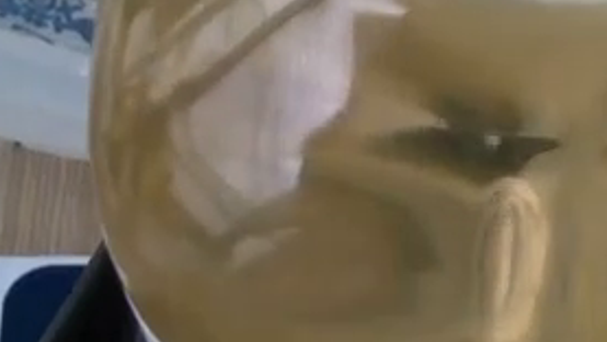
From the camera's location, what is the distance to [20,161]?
26.2cm

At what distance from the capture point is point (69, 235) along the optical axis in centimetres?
25.2

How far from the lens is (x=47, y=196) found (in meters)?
0.258

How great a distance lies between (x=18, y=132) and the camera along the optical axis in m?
0.243

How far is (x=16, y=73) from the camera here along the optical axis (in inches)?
8.40

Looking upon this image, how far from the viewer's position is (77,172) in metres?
0.268
